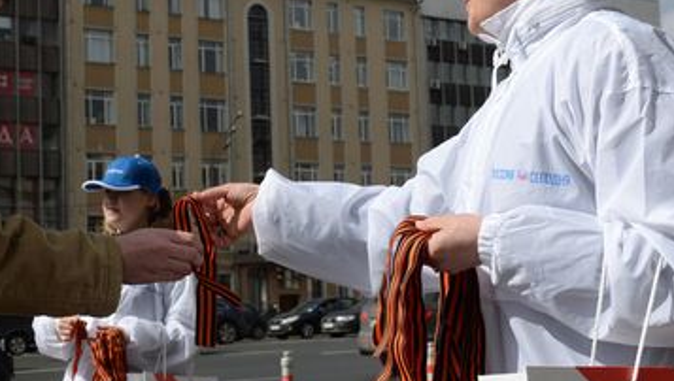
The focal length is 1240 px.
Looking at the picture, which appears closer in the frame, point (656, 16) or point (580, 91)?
point (580, 91)

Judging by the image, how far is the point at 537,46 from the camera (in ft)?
8.38

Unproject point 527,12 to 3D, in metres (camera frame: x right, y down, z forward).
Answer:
(0.39, -0.37, 2.58)

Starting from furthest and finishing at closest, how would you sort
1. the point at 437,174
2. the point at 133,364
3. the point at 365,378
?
the point at 365,378, the point at 133,364, the point at 437,174

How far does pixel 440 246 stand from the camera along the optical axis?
90.3 inches

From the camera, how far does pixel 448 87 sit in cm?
7028

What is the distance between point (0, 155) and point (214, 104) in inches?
448

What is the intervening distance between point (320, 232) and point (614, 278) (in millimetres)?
807

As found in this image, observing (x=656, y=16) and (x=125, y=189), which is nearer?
(x=125, y=189)

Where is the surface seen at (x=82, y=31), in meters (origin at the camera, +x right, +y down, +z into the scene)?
(-11.58, -7.26, 55.86)

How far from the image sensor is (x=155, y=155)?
189 ft

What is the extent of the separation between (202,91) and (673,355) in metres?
58.1

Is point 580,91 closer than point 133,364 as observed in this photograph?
Yes

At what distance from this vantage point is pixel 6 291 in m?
2.35

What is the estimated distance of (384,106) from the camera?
67116 millimetres

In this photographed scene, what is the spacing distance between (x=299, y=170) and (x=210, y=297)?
59.5m

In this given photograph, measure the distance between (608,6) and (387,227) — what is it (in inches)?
25.0

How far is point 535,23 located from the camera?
2.57m

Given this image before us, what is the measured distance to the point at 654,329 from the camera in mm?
2144

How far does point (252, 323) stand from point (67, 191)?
16.0m

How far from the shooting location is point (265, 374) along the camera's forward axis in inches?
836

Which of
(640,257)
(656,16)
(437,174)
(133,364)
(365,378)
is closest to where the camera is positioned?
(640,257)

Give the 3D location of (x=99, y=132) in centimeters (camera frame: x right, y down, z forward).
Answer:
(-1085, -263, 5619)
